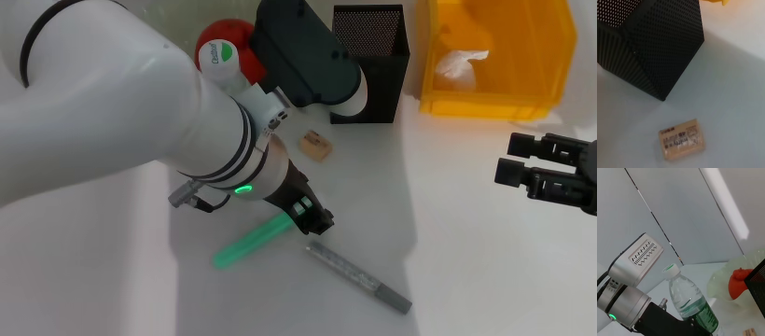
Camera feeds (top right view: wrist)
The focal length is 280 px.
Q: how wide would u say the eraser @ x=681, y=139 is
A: Approximately 3.2 centimeters
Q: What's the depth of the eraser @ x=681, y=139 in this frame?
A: Approximately 21.3 centimeters
